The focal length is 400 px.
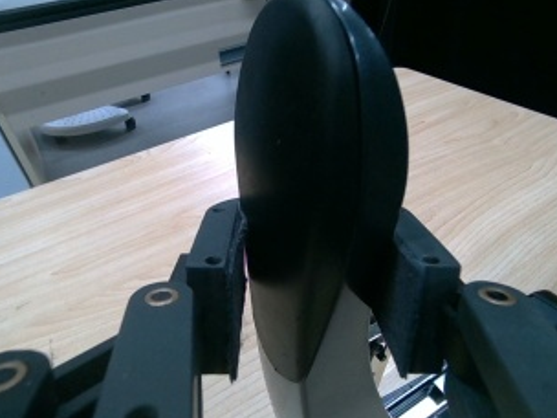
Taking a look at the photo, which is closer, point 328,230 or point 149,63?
point 328,230

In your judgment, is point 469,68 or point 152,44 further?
point 152,44

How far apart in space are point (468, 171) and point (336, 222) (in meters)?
0.445

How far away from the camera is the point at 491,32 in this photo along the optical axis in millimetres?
1203

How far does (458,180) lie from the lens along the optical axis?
455 mm

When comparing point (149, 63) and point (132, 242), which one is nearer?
point (132, 242)

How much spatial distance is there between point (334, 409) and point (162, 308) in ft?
0.174

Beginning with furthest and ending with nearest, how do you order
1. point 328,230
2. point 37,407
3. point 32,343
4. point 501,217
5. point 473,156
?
point 473,156, point 501,217, point 32,343, point 328,230, point 37,407

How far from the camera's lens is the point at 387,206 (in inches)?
3.10

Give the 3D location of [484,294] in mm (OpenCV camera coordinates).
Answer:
(36, 15, 72)

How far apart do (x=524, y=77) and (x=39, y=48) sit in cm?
148.2

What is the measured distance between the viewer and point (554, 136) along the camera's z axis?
1.689 feet

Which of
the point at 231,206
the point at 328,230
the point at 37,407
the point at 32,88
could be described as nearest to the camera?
the point at 37,407

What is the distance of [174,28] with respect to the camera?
1.462 meters

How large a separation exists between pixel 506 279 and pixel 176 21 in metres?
1.453

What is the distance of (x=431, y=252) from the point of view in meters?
0.079

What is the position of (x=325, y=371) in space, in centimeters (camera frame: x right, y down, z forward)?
(1.0, 3.6, 9.0)

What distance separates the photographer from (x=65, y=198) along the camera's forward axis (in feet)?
1.559

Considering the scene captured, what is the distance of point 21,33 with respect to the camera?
3.862 feet

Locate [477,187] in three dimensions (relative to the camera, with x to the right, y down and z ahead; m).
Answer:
(0.217, -0.023, 0.443)

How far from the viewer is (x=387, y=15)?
54.92 inches

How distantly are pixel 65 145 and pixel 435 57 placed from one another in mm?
1639

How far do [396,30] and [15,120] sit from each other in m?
1.356
